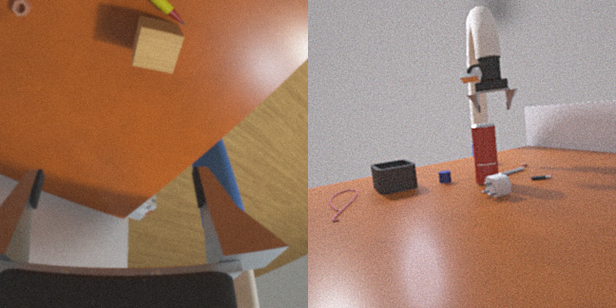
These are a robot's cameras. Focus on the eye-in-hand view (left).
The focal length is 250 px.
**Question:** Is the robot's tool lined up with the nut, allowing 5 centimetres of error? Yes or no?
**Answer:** No.

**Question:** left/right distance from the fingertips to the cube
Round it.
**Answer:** 3 centimetres to the right.

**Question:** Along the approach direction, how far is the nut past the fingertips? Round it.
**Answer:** 15 centimetres.

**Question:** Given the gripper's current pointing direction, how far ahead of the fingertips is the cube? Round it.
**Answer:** 12 centimetres.

